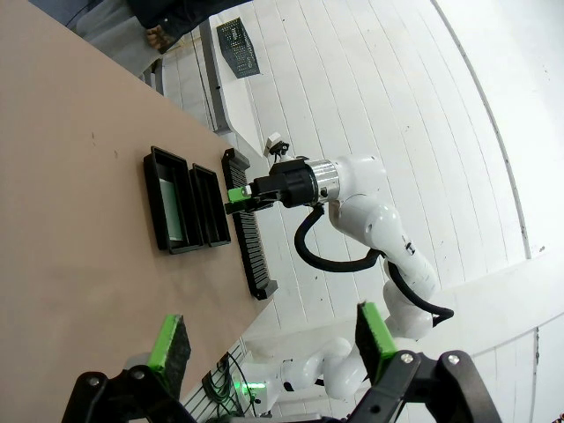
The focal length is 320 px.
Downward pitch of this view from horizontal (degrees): 9
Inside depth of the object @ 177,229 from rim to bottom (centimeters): 2.6
